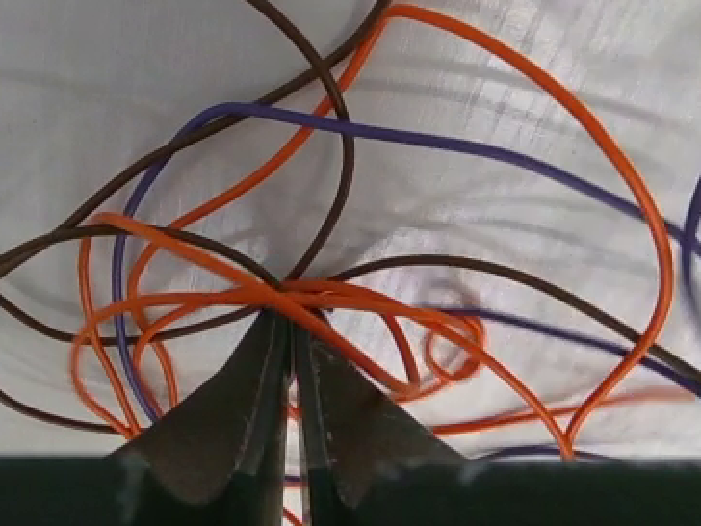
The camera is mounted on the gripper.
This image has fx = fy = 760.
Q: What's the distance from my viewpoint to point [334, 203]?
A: Roughly 13.2 centimeters.
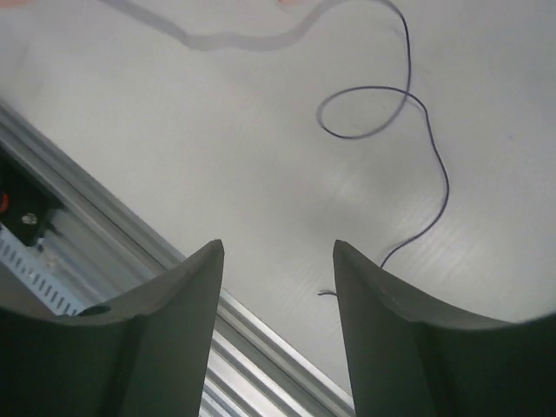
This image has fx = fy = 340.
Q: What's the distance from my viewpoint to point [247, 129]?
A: Roughly 32.0 centimeters.
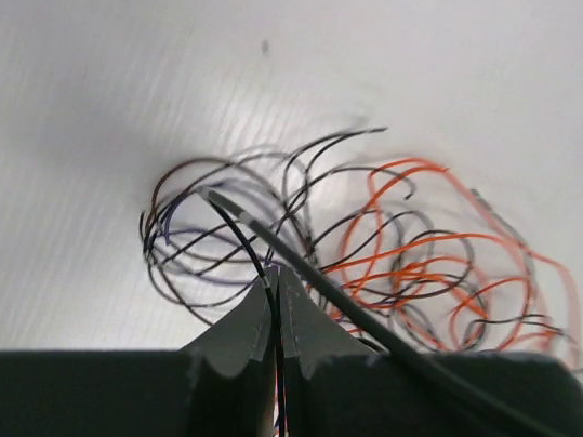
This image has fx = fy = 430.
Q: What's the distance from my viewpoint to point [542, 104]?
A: Roughly 23.9 centimeters.
